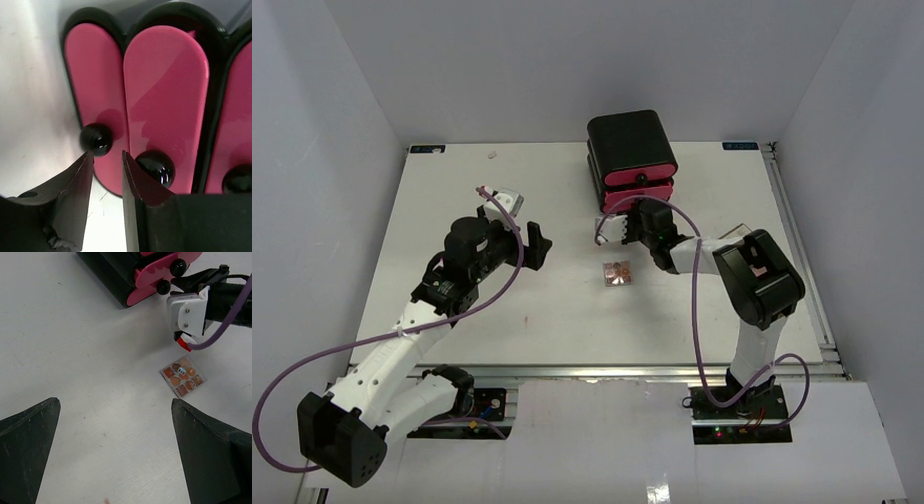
(1) Relative to my fingertips, how far to the side is the drawer box near (164, 97)? (Unit: cm) Round it. Count left as positive.
Solution: -4
(2) How much further along its pointing direction must the tool tip go to reach the level of the drawer box near (164, 97)? (Unit: cm) Round it.
Solution: 2
